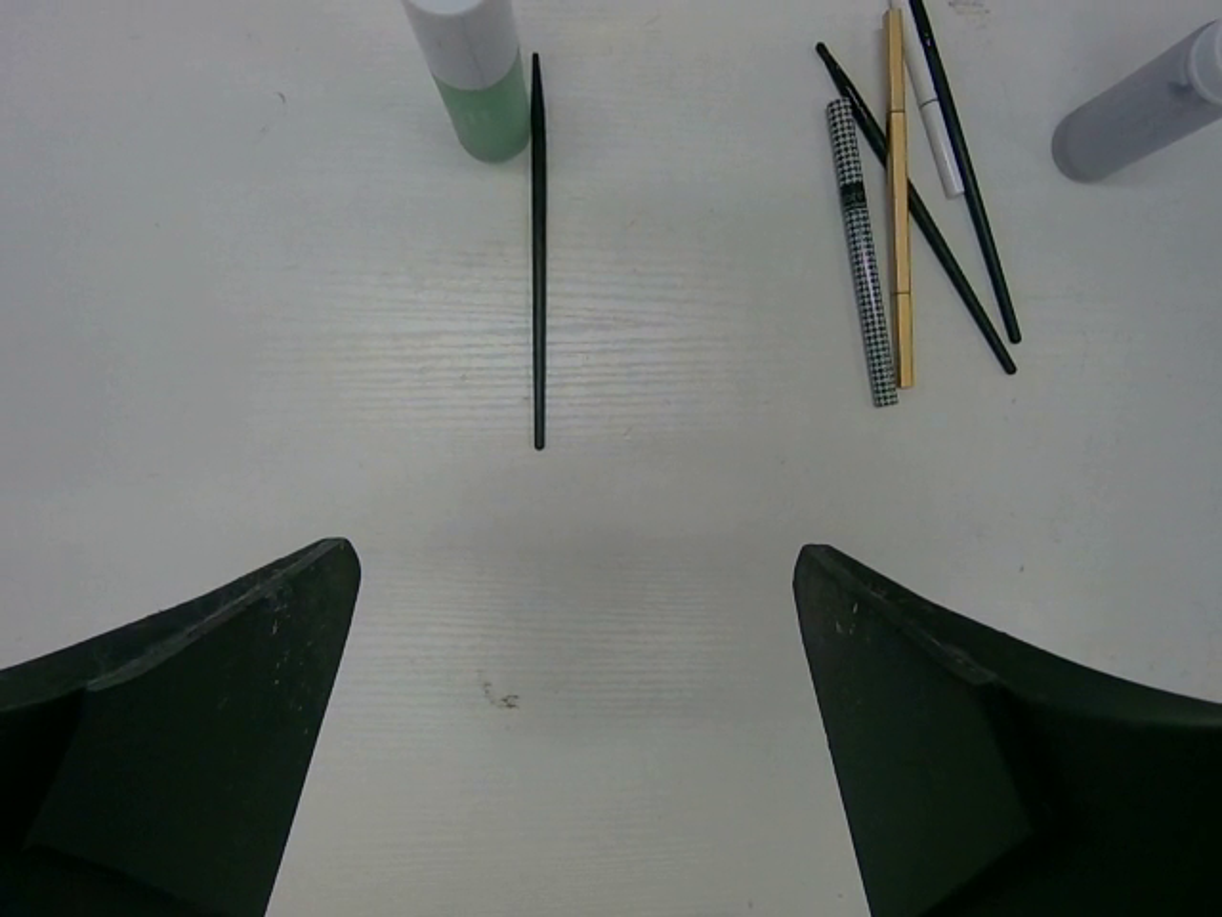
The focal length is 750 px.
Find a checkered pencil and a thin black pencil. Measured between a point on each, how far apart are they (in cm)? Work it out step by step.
Checkered pencil: pixel (863, 258), depth ≈ 31.0 cm
Thin black pencil: pixel (875, 138), depth ≈ 31.1 cm
Gap in the image plane ≈ 5.1 cm
Depth gap = 31.1 − 31.0 = 0.1 cm
Distance = √(gap in the image plane² + depth gap²) = √(5.1² + 0.1²) = 5.1 cm
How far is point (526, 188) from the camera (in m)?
0.308
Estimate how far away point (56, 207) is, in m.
0.300
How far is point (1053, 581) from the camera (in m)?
0.328
